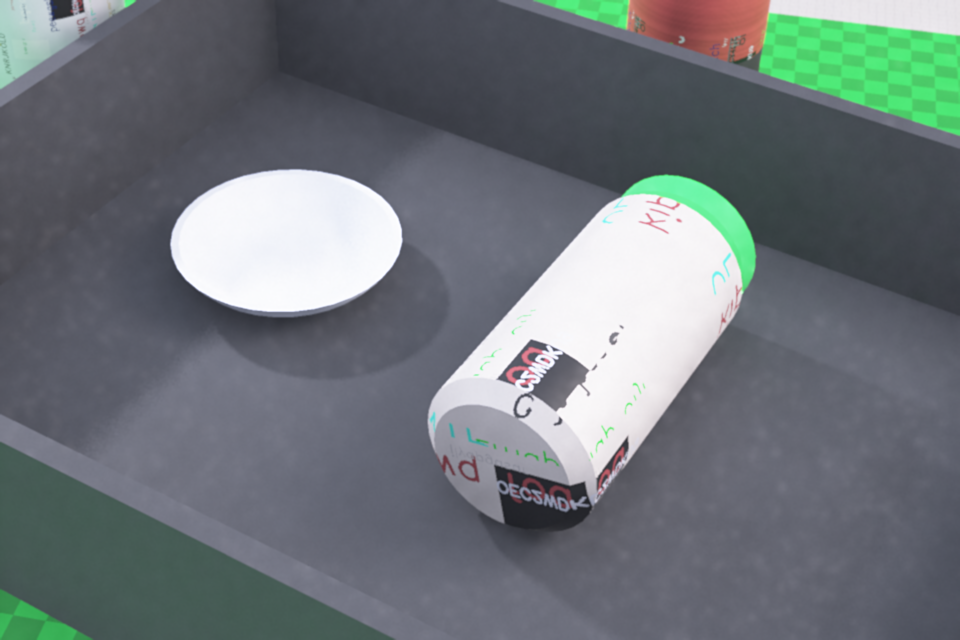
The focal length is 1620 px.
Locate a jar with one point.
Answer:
[592, 355]

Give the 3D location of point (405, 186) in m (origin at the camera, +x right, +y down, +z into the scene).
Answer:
(-0.031, -0.056, 0.678)

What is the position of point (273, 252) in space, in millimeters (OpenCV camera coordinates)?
(-81, -26, 636)

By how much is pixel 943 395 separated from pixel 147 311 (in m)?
0.297

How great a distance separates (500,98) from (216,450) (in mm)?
211

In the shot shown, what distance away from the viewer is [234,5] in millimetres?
693

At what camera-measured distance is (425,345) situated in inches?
23.74

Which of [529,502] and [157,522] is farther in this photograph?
[529,502]

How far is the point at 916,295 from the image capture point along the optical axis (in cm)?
63.0

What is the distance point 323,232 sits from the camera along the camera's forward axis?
0.646m

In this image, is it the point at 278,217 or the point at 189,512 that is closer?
the point at 189,512

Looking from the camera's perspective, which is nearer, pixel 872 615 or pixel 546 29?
pixel 872 615

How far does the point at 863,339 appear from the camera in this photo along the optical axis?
61.3cm

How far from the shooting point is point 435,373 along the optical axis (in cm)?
59.2

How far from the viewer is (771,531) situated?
0.538 m

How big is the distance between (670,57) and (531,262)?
0.316ft

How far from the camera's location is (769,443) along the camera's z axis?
22.41 inches

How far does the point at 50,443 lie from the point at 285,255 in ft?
0.627
